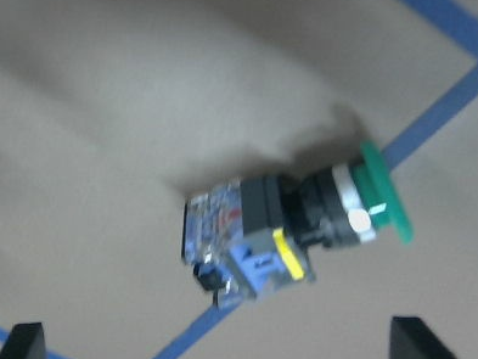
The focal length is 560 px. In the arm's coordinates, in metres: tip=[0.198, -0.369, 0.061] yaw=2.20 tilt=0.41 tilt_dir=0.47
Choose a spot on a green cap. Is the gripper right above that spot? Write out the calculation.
Green cap: pixel (372, 179)
Where the gripper would land: (212, 187)
Offset right in the image ≈ 0.054 m
Offset up in the image ≈ 0.019 m
Image right, in the arm's axes = (cos(yaw), sin(yaw)) = (cos(2.20), sin(2.20)) = (-0.589, 0.808)
Image up, in the arm's axes = (-sin(yaw), cos(yaw)) = (-0.808, -0.589)
Move = offset right × image right + offset up × image up = 0.054 × (-0.589, 0.808) + 0.019 × (-0.808, -0.589) = (-0.047, 0.032) m
Target = tip + move = (0.198, -0.369) + (-0.047, 0.032) = (0.151, -0.337) m
Distance to move = √((-0.047)² + 0.032²) = 0.057 m
Lined up (within 0.02 m)? 0.057 ≥ 0.02, so no
